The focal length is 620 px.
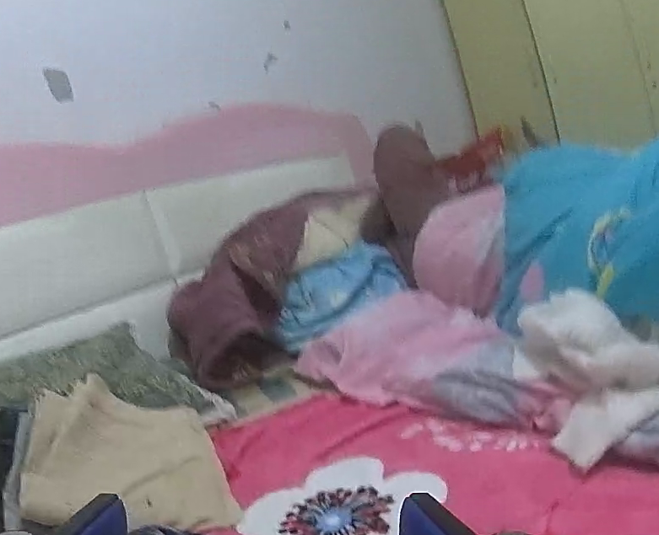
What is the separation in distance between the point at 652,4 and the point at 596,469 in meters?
1.743

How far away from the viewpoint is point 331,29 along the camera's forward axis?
1.826 m

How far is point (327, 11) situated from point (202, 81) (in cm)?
57.0

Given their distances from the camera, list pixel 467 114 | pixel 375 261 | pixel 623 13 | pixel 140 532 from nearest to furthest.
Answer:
1. pixel 140 532
2. pixel 375 261
3. pixel 623 13
4. pixel 467 114

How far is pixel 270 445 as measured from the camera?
0.861m

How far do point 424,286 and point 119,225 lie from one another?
23.55 inches

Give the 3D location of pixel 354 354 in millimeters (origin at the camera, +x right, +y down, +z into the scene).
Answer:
(42, 141, 1026)

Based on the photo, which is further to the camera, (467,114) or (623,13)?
(467,114)

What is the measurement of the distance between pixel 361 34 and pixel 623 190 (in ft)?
4.228

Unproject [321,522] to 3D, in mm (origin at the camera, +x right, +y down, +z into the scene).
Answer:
(-6, 275, 645)

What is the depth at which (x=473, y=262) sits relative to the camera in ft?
3.532

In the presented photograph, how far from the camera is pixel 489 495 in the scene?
62.3cm

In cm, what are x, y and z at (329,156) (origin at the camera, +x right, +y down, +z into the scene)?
(0.3, -29.1, 163.8)

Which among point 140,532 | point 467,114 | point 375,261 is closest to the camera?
point 140,532

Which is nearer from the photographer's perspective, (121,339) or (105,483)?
(105,483)

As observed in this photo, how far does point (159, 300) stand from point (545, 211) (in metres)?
0.733

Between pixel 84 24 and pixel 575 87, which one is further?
pixel 575 87

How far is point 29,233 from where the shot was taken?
1064 millimetres

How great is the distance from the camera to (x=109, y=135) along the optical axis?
1281 mm

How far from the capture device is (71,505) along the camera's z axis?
61.8cm

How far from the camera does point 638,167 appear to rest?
33.94 inches

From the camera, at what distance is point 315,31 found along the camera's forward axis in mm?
1781

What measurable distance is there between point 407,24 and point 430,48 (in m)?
0.136
